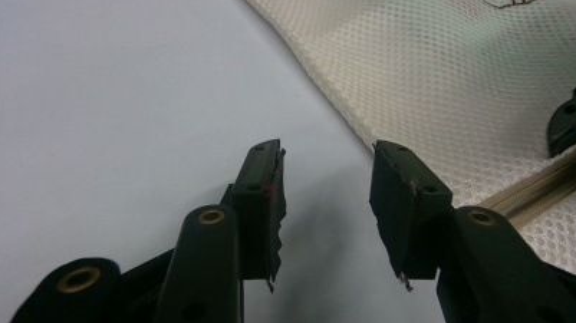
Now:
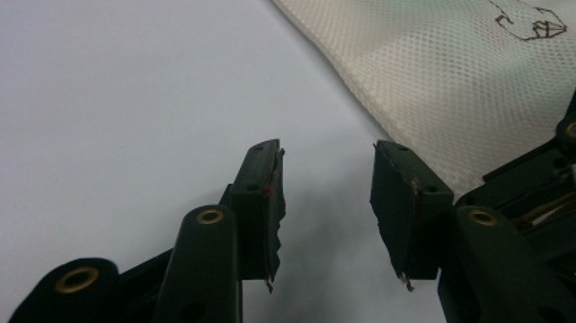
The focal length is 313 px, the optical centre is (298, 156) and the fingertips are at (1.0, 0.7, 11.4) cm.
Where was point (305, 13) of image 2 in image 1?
out of view
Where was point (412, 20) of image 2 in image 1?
out of view
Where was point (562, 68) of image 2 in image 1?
[539, 36]
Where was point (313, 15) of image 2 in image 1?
out of view
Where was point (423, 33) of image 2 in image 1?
[387, 7]
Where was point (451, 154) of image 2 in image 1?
[417, 140]
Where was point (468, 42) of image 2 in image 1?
[437, 13]
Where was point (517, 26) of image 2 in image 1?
out of view
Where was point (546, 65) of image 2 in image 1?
[522, 34]
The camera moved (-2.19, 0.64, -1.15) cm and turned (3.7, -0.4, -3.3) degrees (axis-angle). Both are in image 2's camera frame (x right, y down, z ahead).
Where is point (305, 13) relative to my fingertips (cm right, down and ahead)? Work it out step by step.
Same point in image 1: out of view, so can't triangulate
Estimated depth ~ 21.9 cm
Right of the camera = (x - centre x) * depth / focal length = (305 - 298) * 21.9 / 313 = 0.5 cm
Down from the camera = (y - centre y) * depth / focal length = (13 - 156) * 21.9 / 313 = -10.0 cm
Offset = (right, down, depth) - fingertips = (0.5, -10.0, 21.9) - (1.0, 0.7, 11.4) = (-0.5, -10.7, 10.5) cm
Between the fingers? no
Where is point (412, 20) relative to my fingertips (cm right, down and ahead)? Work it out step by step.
Same point in image 1: out of view, so can't triangulate
Estimated depth ~ 21.7 cm
Right of the camera = (x - centre x) * depth / focal length = (412 - 298) * 21.7 / 313 = 7.9 cm
Down from the camera = (y - centre y) * depth / focal length = (20 - 156) * 21.7 / 313 = -9.4 cm
Offset = (right, down, depth) - fingertips = (7.9, -9.4, 21.7) - (1.0, 0.7, 11.4) = (6.9, -10.1, 10.3) cm
Between the fingers? no
